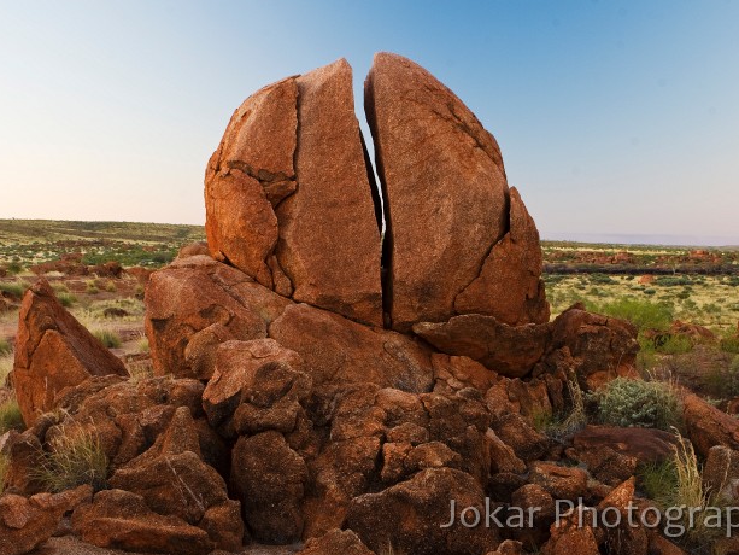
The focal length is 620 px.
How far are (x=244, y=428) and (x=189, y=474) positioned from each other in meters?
0.81

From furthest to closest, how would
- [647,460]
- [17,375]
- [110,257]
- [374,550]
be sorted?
[110,257] > [17,375] > [647,460] > [374,550]

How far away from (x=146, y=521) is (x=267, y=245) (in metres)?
5.09

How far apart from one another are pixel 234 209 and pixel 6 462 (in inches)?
184

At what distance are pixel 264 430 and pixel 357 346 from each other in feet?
10.3

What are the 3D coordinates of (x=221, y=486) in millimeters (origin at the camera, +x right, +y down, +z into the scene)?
(-1359, 1919, 5681)

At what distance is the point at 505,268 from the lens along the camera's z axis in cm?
972

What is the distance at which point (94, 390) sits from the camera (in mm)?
7608

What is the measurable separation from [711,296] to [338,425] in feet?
123

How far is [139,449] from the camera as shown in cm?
643

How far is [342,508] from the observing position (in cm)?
591

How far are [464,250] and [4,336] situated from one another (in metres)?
14.2

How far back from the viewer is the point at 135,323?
21543 mm

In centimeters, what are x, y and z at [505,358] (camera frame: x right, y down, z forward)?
(219, 130, 983)

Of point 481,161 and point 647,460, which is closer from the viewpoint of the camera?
point 647,460

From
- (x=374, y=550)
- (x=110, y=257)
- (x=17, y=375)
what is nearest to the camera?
(x=374, y=550)

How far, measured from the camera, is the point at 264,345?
285 inches

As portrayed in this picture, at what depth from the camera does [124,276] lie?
3791 cm

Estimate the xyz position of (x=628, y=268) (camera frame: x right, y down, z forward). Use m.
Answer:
(25.77, -0.91, 60.68)

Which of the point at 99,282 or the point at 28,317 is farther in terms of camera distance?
the point at 99,282

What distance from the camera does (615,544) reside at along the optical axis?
5.46 metres

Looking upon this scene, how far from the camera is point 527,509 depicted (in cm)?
589

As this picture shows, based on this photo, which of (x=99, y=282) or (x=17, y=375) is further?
(x=99, y=282)
